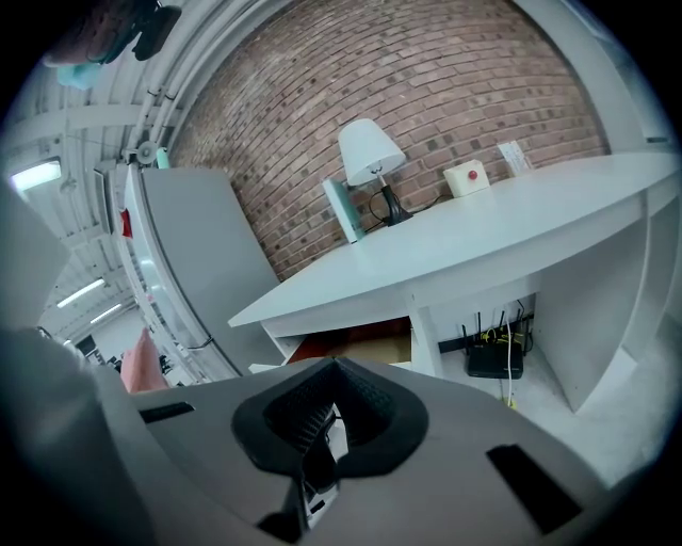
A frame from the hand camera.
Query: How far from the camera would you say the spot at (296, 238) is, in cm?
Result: The depth is 79.9 centimetres.
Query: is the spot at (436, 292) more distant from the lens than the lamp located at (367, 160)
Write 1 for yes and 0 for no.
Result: 0
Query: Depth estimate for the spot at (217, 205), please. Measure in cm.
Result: Roughly 64.1 centimetres.
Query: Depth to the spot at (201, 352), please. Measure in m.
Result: Around 0.447 metres.
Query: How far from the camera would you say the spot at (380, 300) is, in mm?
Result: Depth: 198 millimetres.
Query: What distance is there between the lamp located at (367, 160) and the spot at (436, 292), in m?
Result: My estimate is 0.401 metres.
